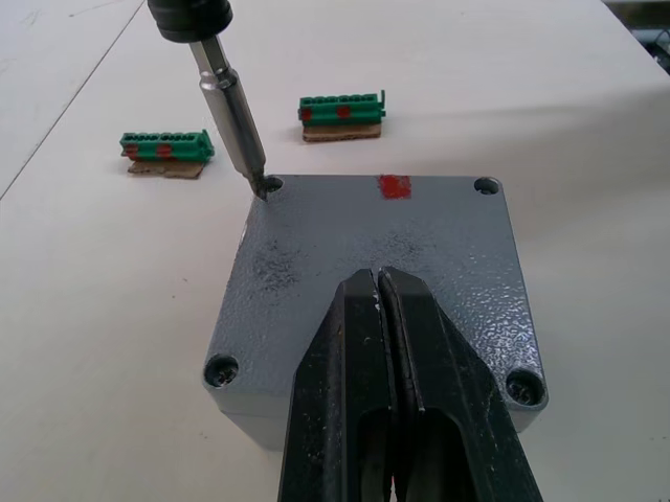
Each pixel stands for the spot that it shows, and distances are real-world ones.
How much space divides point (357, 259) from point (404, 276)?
0.075 ft

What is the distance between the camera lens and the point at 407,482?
0.063 metres

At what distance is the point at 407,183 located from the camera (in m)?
0.135

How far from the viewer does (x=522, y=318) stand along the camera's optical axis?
102 millimetres

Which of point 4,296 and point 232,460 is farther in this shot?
point 4,296

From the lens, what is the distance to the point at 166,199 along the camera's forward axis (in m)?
0.199

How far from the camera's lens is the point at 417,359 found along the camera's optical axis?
0.207 ft

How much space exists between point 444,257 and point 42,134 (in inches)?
9.79

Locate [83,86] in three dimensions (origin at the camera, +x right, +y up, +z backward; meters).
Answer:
(-0.168, 0.110, -0.270)

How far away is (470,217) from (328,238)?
4.4cm

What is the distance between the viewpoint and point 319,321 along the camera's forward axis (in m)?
0.103

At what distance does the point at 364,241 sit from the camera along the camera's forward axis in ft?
0.394

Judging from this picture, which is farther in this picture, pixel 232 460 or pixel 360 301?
pixel 232 460

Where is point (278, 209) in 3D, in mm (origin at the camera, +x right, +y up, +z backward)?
(-18, 13, -130)

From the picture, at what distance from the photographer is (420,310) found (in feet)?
0.250

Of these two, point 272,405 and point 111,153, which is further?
point 111,153

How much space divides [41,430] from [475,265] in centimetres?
14.7
